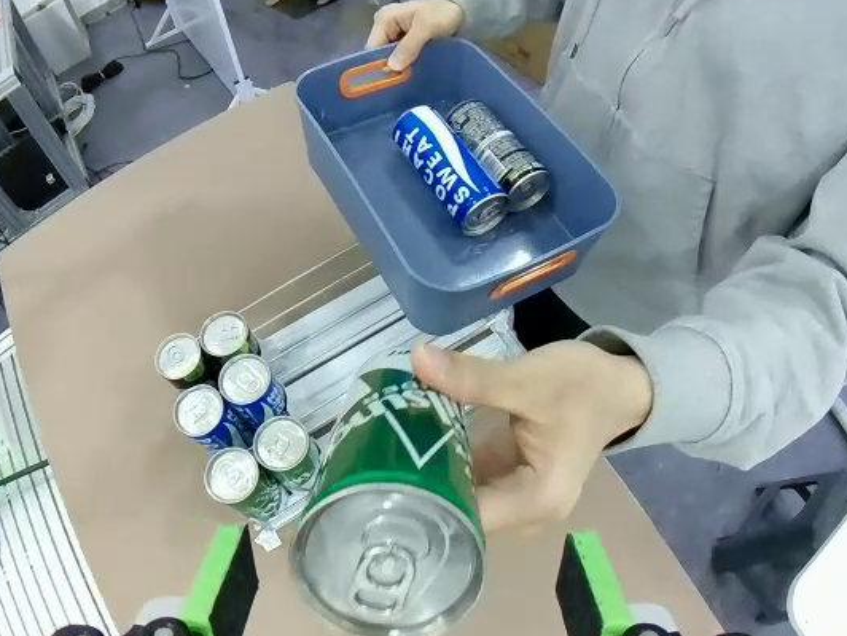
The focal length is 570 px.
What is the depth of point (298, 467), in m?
0.513
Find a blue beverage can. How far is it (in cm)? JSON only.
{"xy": [247, 383], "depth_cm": 53.5}
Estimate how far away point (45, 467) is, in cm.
76.8
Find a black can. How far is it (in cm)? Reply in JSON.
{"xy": [505, 160], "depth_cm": 48.1}
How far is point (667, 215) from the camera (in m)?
0.495
